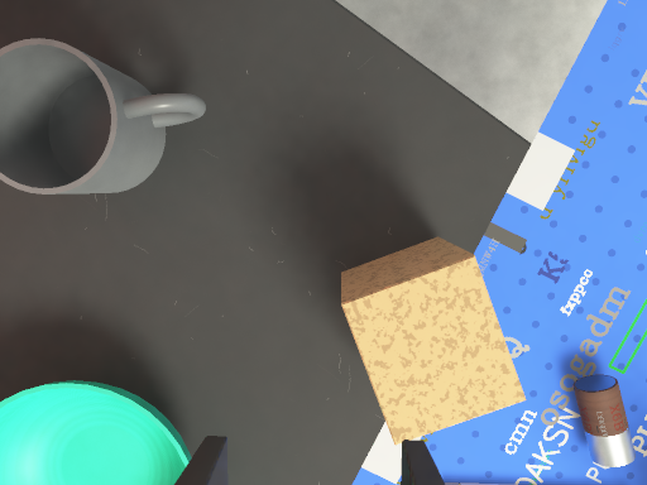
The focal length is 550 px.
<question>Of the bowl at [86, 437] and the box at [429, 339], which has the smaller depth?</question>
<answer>The box</answer>
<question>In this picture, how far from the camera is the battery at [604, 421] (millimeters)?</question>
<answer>334 mm</answer>
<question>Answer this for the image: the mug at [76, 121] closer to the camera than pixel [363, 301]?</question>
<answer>No</answer>
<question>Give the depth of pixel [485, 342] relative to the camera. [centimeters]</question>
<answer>25.8 cm</answer>
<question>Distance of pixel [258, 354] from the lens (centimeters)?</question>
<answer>36.4 cm</answer>
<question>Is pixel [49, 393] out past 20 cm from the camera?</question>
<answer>Yes</answer>
